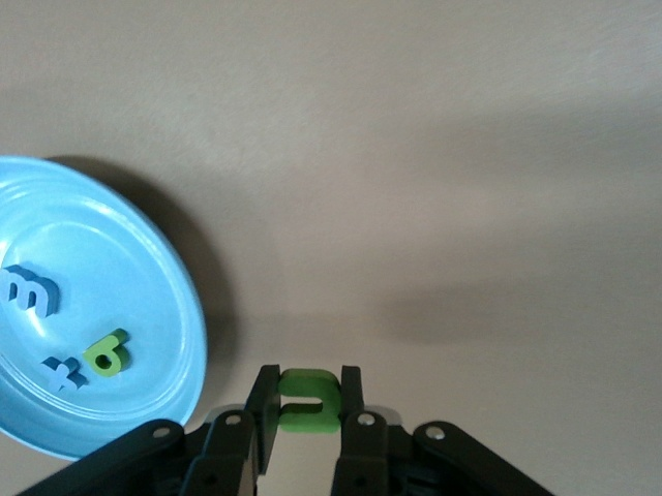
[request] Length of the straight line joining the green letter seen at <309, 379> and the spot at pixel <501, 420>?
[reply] 14.7cm
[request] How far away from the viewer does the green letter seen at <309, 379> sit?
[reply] 15.0cm
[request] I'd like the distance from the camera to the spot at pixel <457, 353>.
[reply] 22.8cm
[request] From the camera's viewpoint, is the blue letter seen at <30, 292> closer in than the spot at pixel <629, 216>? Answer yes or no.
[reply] no
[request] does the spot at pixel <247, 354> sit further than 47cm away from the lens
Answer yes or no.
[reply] no
